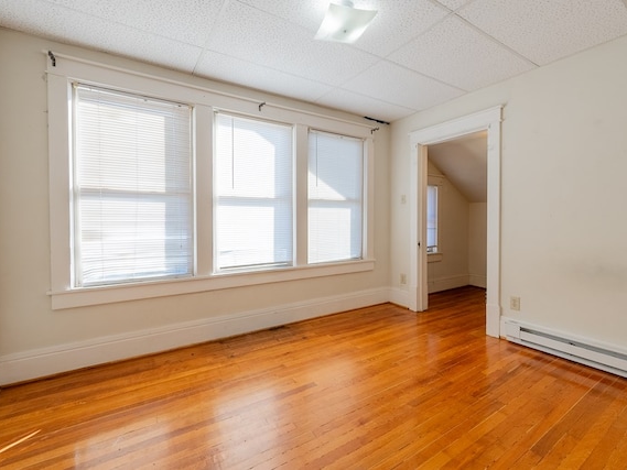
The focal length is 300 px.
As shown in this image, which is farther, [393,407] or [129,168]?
[129,168]

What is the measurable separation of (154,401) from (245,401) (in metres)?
0.59

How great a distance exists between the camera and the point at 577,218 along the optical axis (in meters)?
2.43

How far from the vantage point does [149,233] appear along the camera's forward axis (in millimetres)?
2700

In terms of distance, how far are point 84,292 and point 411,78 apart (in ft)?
11.1

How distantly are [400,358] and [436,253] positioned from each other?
2.90 m

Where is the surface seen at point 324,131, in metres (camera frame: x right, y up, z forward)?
(0.14, 1.25, 3.65)

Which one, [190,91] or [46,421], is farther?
[190,91]

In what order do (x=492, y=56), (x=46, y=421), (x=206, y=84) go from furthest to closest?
(x=206, y=84) > (x=492, y=56) > (x=46, y=421)

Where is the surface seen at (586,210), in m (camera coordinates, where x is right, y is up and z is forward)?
(2.19, 0.19, 2.38)

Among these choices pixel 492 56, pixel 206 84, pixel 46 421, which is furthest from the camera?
pixel 206 84

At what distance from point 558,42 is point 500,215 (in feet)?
4.69

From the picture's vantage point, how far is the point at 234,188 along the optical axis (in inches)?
122

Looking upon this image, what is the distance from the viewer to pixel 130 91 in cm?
256

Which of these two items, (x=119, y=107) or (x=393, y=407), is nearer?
(x=393, y=407)

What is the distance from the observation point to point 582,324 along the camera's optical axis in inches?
95.3

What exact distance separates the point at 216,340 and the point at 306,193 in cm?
183

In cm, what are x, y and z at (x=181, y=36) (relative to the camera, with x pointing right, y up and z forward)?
(-97, 146, 225)

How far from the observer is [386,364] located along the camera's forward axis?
245cm

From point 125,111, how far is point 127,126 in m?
0.12

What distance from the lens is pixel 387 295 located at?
14.0ft

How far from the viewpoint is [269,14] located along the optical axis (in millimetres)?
1992

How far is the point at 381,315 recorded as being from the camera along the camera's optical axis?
3.71m
